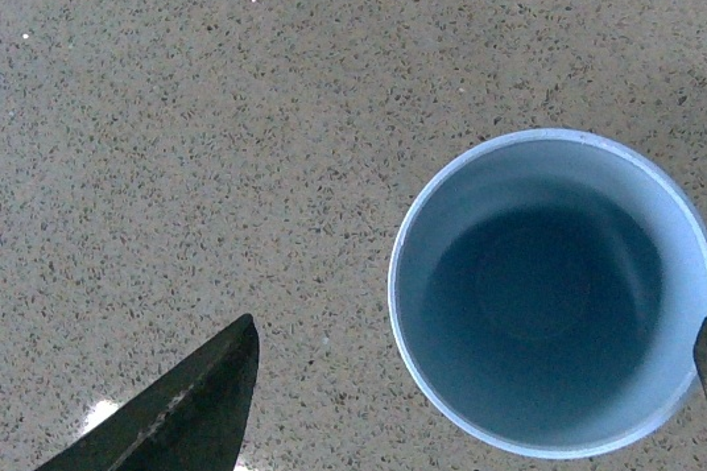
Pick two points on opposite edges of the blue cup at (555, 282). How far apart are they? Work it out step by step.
Physical size ~ 7.7 cm
Edges: (495, 446), (609, 139)
Size in pixels = sqrt((609 - 495)**2 + (446 - 139)**2) = 327 px
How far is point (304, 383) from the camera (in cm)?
23.7
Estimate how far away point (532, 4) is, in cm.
24.4
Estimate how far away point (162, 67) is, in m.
0.270
